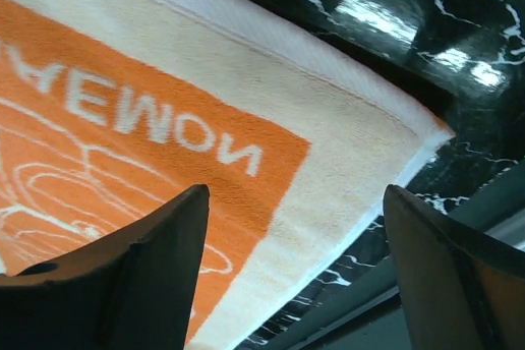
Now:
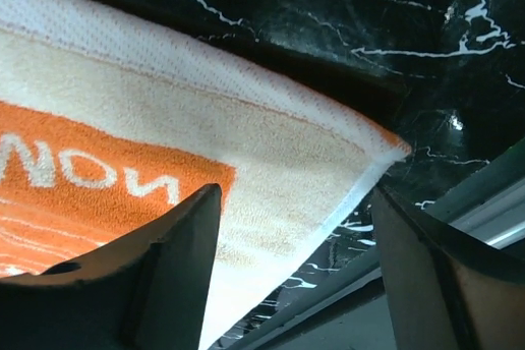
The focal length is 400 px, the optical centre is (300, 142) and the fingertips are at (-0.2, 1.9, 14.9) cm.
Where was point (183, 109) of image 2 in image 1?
[286, 86]
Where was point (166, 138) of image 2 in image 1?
[264, 111]
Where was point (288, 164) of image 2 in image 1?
[354, 144]
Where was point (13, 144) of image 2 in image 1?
[147, 104]
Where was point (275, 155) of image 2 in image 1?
[345, 134]
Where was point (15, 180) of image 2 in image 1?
[140, 133]
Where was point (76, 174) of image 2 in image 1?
[184, 136]
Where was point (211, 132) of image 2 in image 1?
[301, 108]
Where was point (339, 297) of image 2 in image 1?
[369, 307]
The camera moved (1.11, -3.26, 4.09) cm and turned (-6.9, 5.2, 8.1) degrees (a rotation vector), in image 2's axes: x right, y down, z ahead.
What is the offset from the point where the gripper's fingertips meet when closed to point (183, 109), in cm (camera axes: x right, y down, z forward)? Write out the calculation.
Same point in image 1: (286, 86)
Lens distortion: small
Corrected for the turn = (286, 86) rotated by (6.9, -5.2, -8.1) degrees = (237, 41)
Disparity in y = 41 - 109 = -68 px
Pixels from centre = 41 - 142 = -101 px
Depth = (focal length * move down - pixels from centre * move ahead) / disparity = (400 * (-3.26) - (-101) * 4.09) / (-68) = (-1304 - (-413.09)) / (-68) = -890.91 / (-68) = 13.1 cm
Right of the camera = (x - centre x) * depth / focal length = (183 - 300) * 13.1 / 400 = -3.8 cm
Down from the camera = (y - centre y) * depth / focal length = (109 - 142) * 13.1 / 400 = -1.1 cm
Offset = (right, down, depth) - fingertips = (-3.8, -1.1, 13.1) - (-0.2, 1.9, 14.9) = (-3.6, -3.0, -1.8) cm
Between the fingers? no
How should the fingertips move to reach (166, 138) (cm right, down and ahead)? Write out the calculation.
Same point in image 1: (264, 111)
Lens distortion: small
Corrected for the turn = (264, 111) rotated by (6.9, -5.2, -8.1) degrees = (219, 69)
Disparity in y = 69 - 138 = -69 px
Pixels from centre = 69 - 142 = -73 px
Depth = (focal length * move down - pixels from centre * move ahead) / disparity = (400 * (-3.26) - (-73) * 4.09) / (-69) = (-1304 - (-298.57)) / (-69) = -1005.43 / (-69) = 14.6 cm
Right of the camera = (x - centre x) * depth / focal length = (166 - 300) * 14.6 / 400 = -4.9 cm
Down from the camera = (y - centre y) * depth / focal length = (138 - 142) * 14.6 / 400 = -0.1 cm
Offset = (right, down, depth) - fingertips = (-4.9, -0.1, 14.6) - (-0.2, 1.9, 14.9) = (-4.7, -2.0, -0.3) cm
Between the fingers? maybe
